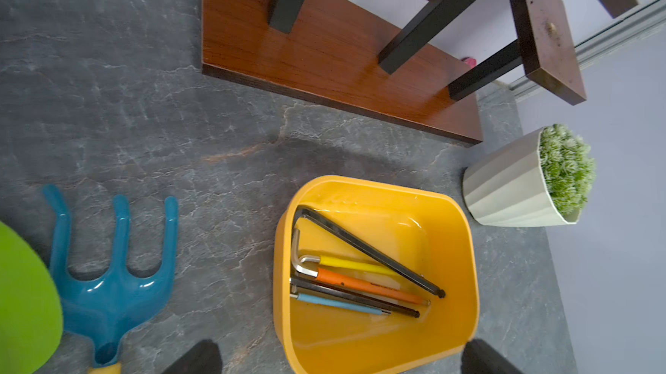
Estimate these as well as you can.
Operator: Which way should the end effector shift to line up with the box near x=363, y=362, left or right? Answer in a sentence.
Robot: From the hand's current position, the box near x=363, y=362 is to the right.
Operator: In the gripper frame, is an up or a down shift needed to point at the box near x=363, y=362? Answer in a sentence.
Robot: For pointing at the box near x=363, y=362, the required vertical shift in the tool frame is down.
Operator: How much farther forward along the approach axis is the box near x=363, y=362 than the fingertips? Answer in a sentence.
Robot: For the fingertips to be even with the box near x=363, y=362, the arm must advance 8.2 centimetres.
